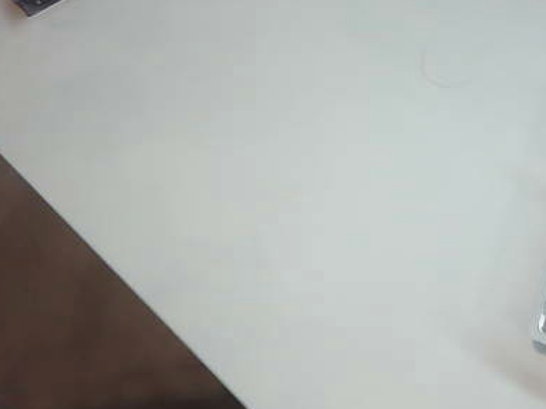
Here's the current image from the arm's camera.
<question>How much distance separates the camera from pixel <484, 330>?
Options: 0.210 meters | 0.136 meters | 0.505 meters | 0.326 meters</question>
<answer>0.326 meters</answer>
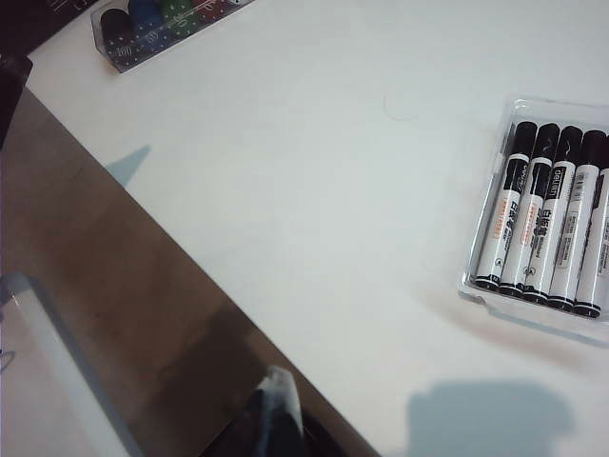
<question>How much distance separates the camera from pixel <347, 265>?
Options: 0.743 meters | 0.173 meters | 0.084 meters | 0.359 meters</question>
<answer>0.359 meters</answer>
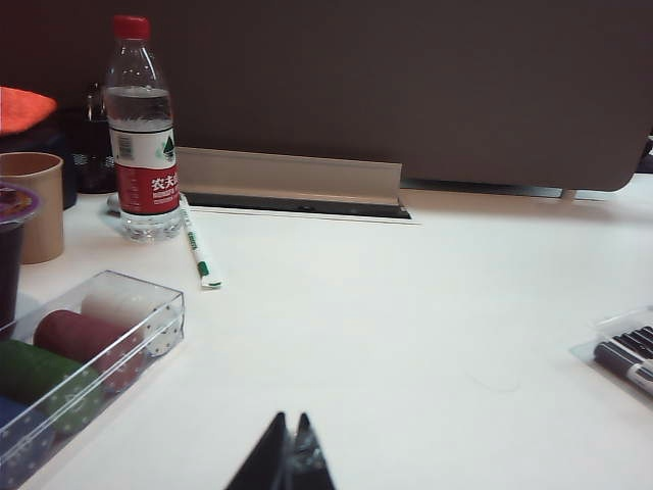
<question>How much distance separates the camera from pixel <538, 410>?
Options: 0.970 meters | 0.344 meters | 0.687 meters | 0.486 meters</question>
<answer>0.344 meters</answer>
